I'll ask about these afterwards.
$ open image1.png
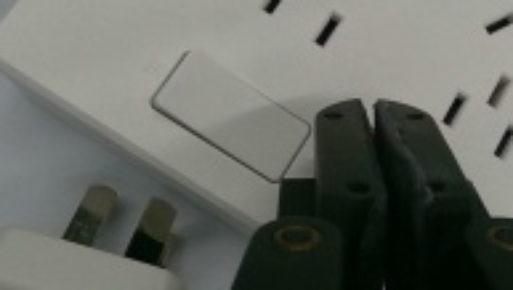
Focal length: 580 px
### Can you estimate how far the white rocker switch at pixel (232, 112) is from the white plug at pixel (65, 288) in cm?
4.3 cm

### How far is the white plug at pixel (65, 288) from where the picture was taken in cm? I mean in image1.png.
9.7 cm

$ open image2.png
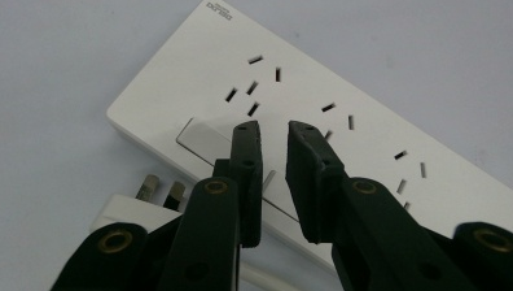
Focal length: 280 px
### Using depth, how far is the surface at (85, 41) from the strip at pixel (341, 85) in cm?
14.2 cm

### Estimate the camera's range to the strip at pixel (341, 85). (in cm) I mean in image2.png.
14.6 cm

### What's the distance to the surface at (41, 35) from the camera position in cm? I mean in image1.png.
11.8 cm

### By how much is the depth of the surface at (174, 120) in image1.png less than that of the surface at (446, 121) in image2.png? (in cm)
6.7 cm

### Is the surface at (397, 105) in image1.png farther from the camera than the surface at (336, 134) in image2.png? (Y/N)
N

